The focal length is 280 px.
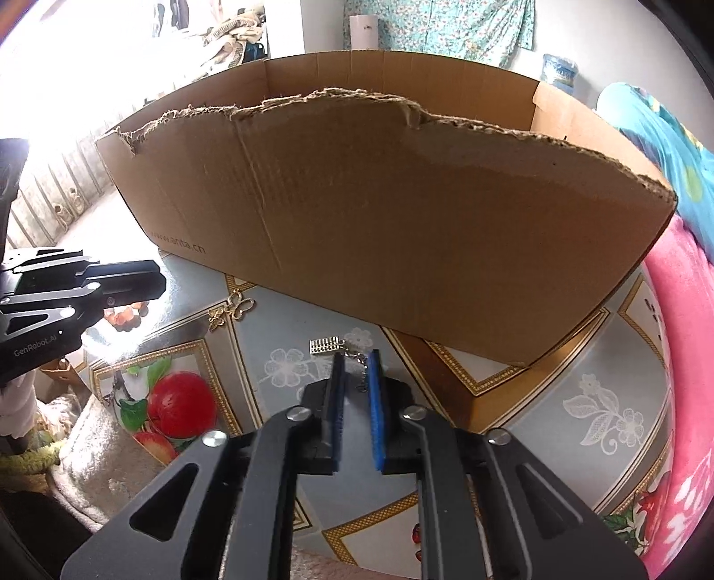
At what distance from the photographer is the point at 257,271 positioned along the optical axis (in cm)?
14.8

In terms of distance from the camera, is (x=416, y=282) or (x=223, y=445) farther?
(x=416, y=282)

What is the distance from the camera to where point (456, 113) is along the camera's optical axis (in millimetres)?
210

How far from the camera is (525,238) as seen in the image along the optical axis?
6.7cm

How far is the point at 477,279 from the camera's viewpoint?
89 millimetres

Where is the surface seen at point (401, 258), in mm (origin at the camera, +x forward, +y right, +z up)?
(96, 17, 13)

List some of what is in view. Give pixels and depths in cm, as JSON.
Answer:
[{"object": "gold butterfly charm", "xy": [232, 310], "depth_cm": 15.3}]

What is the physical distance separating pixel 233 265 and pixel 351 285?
0.08 metres

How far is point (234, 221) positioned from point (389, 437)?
0.11 metres

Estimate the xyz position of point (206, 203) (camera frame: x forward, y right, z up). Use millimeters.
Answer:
(112, -70, 44)

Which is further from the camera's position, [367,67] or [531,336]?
[367,67]

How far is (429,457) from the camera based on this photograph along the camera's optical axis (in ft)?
0.20

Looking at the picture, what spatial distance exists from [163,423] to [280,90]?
33.9 cm

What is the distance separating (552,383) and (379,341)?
3.88 inches

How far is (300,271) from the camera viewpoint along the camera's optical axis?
130 mm

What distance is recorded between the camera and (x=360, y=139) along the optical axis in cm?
6.4

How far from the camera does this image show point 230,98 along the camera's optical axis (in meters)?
0.21

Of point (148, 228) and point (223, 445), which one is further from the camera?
point (148, 228)
